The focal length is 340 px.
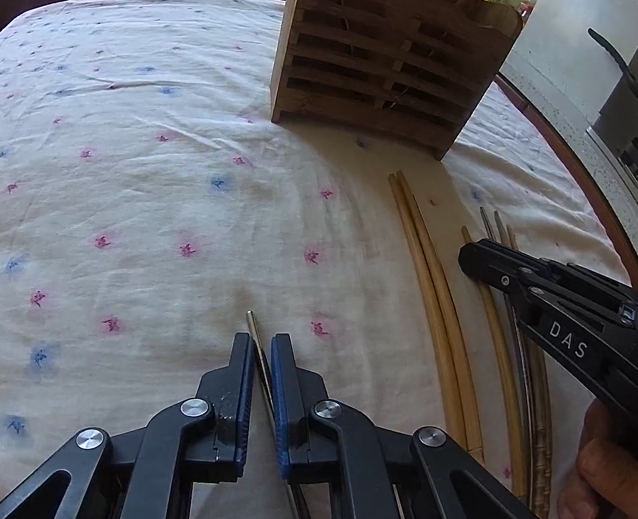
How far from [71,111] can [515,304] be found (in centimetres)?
28.9

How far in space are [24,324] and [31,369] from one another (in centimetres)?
1.9

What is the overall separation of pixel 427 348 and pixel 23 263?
0.190 meters

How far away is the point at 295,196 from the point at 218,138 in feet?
0.195

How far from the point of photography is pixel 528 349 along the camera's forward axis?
176 mm

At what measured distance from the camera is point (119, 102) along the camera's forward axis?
0.589 feet

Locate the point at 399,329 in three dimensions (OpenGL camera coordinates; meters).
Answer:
(0.038, -0.032, -0.154)

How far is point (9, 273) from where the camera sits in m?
0.101

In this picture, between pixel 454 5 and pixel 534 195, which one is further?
pixel 534 195

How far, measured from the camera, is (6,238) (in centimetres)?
10.7

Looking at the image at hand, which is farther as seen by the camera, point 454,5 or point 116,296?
point 454,5

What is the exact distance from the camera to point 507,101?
1.549 feet

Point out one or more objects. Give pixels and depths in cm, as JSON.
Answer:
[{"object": "thin metal chopstick", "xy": [253, 326], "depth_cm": 13.0}, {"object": "floral tablecloth", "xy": [65, 205], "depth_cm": 12.8}]

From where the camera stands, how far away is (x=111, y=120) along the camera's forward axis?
167 millimetres

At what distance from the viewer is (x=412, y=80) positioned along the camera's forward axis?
19.6cm

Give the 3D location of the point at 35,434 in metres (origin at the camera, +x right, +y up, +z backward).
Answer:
(-0.096, -0.064, -0.076)

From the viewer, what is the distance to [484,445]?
135 millimetres

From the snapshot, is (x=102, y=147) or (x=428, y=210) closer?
(x=102, y=147)
